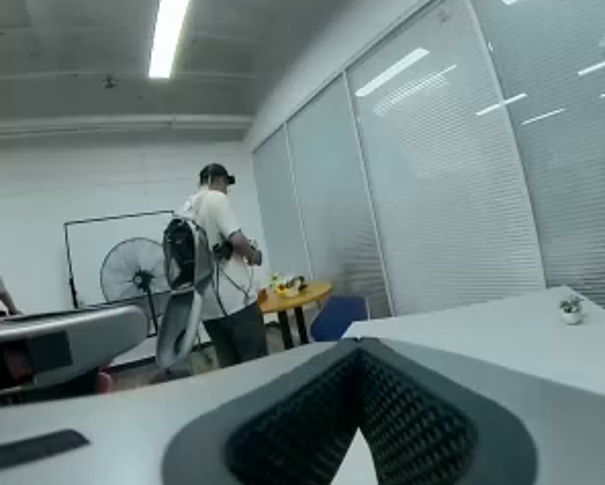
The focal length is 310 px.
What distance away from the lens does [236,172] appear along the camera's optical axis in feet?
15.436

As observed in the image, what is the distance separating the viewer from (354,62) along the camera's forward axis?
7.172 feet

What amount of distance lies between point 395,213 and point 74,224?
158.69 inches

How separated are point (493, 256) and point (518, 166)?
0.520m

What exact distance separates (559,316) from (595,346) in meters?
0.294

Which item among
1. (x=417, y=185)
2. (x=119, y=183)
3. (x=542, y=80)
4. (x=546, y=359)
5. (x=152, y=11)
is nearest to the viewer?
(x=546, y=359)

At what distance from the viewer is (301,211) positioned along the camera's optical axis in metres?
3.462

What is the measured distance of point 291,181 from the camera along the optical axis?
3.566 m

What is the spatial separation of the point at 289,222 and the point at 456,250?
2.385 metres

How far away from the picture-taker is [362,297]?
6.180ft

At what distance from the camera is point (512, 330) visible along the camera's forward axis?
37.17 inches

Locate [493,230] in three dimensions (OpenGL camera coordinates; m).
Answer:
(1.021, 0.042, -1.467)

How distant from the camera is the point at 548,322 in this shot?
891mm

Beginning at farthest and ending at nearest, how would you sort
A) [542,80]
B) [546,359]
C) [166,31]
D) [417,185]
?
[166,31], [417,185], [542,80], [546,359]

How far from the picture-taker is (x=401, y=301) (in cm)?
226.9

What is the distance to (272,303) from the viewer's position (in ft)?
8.673

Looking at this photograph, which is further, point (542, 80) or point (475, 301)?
point (475, 301)

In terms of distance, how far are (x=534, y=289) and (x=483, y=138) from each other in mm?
852

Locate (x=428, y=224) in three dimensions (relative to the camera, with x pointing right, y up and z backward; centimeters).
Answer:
(80.6, 10.6, -188.2)

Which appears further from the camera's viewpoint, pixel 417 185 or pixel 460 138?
pixel 417 185

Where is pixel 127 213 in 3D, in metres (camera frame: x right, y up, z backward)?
(-2.395, 0.332, -4.067)

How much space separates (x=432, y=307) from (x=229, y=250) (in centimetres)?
139.0

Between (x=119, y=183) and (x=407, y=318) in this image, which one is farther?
(x=119, y=183)
